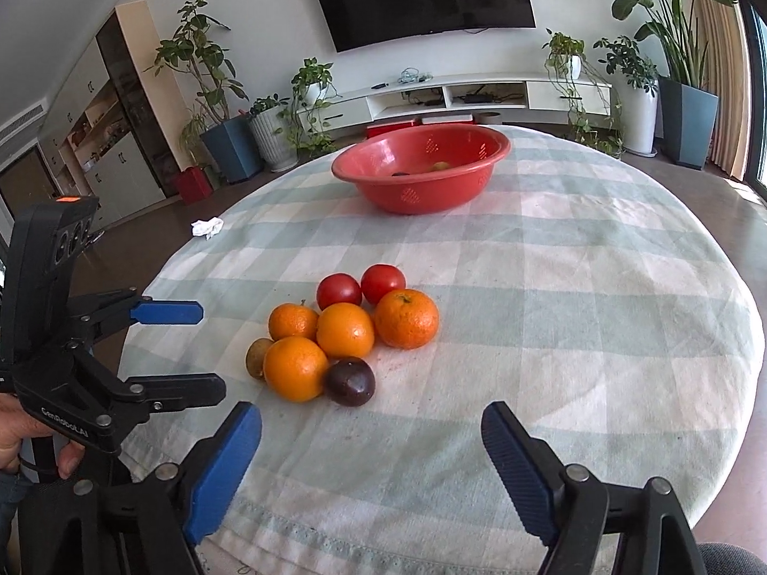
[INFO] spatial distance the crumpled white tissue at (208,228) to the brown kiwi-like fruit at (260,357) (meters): 0.314
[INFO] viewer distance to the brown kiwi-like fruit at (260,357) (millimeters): 202
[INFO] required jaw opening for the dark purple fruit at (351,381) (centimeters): 2.9
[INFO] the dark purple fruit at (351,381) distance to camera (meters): 0.174
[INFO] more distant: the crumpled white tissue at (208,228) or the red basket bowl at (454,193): crumpled white tissue
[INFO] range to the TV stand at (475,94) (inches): 66.2
